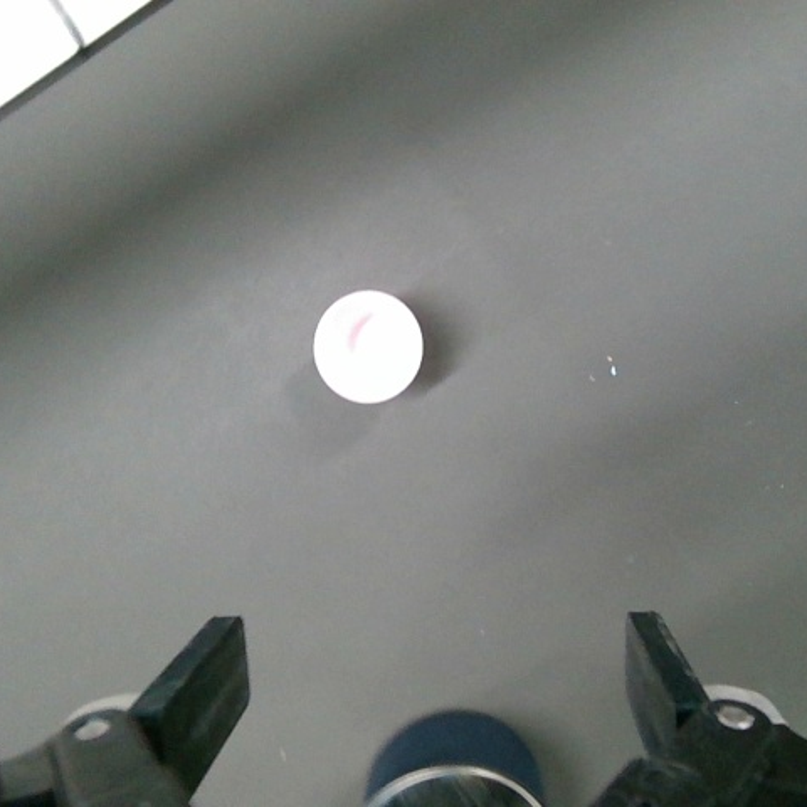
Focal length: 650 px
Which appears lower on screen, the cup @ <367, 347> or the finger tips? The finger tips are lower in the photo.
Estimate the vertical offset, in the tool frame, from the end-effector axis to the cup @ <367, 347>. Shift 3.2 in up.
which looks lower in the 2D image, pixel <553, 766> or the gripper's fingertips In the 2D image, pixel <553, 766> appears lower than the gripper's fingertips.
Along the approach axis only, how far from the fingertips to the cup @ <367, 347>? 12.8 in from the fingertips.
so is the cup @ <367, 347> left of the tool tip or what yes
